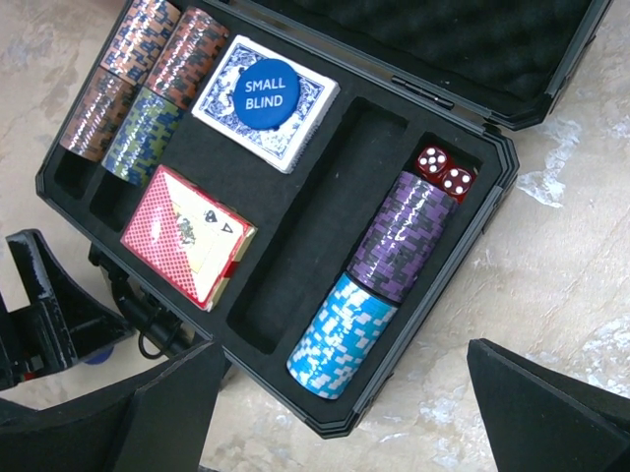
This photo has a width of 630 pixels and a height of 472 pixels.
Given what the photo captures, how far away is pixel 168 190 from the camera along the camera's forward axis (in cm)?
31.2

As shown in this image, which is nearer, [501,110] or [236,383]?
[501,110]

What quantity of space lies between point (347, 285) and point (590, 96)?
0.20m

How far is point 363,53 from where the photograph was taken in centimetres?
26.7

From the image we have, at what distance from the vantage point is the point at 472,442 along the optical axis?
0.27 meters

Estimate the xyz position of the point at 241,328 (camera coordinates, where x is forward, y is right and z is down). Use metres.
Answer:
(0.296, -0.049, 0.064)

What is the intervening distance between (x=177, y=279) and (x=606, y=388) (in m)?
0.28

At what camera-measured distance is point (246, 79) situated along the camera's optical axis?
29.4 centimetres

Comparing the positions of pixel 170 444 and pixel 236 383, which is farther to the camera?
pixel 236 383

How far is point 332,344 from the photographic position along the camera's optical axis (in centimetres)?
24.5

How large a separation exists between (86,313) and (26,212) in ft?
0.61

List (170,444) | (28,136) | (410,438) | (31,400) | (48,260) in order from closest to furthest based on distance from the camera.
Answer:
(170,444) → (410,438) → (48,260) → (31,400) → (28,136)

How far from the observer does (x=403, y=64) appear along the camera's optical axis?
260 mm

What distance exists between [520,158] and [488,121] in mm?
46

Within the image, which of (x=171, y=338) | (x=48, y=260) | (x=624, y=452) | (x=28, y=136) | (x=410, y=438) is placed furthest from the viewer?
(x=28, y=136)

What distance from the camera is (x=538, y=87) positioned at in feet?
0.73

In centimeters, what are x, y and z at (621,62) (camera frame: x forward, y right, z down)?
(25.8, 19.8, -11.2)

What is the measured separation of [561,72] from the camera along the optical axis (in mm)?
198

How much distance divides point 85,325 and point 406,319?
0.25 metres

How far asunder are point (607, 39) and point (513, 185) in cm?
11.2

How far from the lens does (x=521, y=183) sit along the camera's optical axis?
27.5 cm

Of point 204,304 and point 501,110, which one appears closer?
point 501,110

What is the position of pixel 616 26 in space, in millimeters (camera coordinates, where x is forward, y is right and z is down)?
(261, 197, -137)
